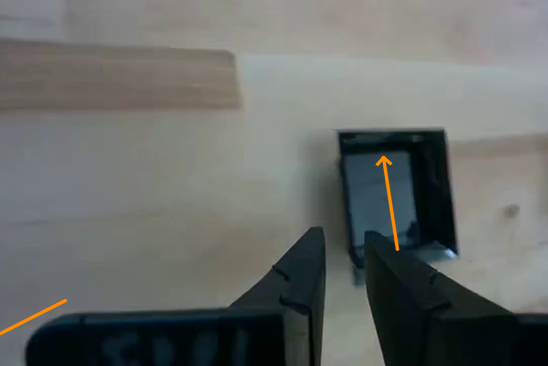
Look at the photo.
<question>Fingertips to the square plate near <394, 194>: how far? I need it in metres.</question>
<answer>0.058 metres</answer>
